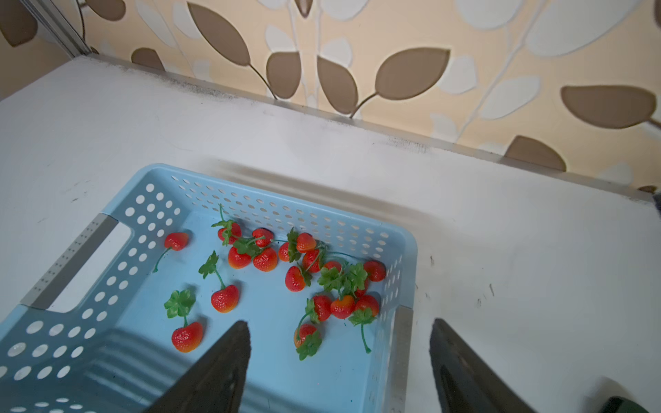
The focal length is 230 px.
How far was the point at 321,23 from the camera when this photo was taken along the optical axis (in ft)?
1.110

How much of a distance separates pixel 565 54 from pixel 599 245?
0.784 ft

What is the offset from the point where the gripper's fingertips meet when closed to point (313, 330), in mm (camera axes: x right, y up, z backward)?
(-20, -69, -140)

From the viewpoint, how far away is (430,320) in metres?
0.256

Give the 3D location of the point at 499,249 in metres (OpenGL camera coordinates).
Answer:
(0.220, -0.056, -0.305)

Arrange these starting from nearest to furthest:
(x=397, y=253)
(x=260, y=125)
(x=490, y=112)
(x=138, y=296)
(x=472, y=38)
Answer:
(x=397, y=253) → (x=138, y=296) → (x=472, y=38) → (x=490, y=112) → (x=260, y=125)

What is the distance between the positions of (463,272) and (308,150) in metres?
0.282

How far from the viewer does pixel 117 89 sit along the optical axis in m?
0.476

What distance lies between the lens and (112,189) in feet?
1.142

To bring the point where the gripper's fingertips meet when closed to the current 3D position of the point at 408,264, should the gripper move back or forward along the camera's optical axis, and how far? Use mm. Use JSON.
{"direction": "forward", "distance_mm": 106}

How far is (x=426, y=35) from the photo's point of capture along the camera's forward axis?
0.321 metres

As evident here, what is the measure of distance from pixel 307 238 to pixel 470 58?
1.071 ft

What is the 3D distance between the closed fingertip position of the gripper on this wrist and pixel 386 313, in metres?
0.139

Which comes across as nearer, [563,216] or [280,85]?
[563,216]

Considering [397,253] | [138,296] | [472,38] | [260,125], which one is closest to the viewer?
[397,253]

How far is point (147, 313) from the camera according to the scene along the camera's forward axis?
0.260 meters

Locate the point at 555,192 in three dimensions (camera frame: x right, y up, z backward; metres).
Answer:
(0.350, 0.017, -0.362)

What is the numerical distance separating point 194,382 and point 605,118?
51.8 centimetres

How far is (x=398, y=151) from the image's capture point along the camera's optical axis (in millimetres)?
400

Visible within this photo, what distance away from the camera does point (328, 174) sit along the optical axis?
370 mm

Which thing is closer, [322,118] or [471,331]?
[471,331]

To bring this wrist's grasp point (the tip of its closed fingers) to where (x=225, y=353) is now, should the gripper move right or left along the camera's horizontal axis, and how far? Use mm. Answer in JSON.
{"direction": "left", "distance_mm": 36}

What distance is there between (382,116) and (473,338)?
0.342 metres

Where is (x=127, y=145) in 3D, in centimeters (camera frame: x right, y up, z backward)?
(-35.0, 9.3, -39.5)

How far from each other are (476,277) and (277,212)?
251 mm

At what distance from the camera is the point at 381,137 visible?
0.417 meters

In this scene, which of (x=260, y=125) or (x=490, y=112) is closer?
(x=490, y=112)
